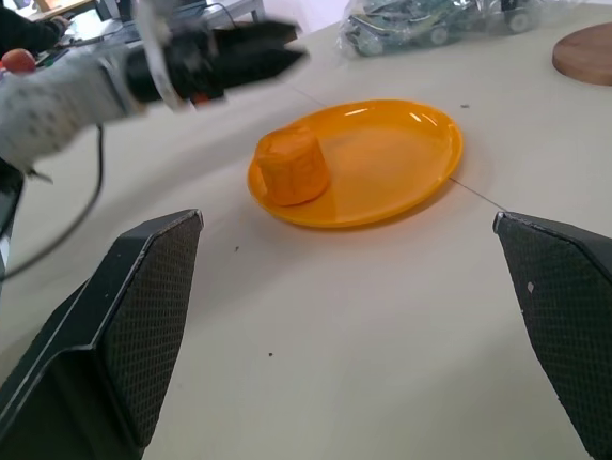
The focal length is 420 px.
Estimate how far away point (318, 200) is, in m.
0.365
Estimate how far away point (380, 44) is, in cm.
60.9
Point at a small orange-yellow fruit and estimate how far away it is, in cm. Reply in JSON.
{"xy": [293, 166], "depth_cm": 34.6}
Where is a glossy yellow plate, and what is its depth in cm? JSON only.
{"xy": [410, 161], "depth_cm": 37.9}
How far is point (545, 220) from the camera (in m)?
0.088
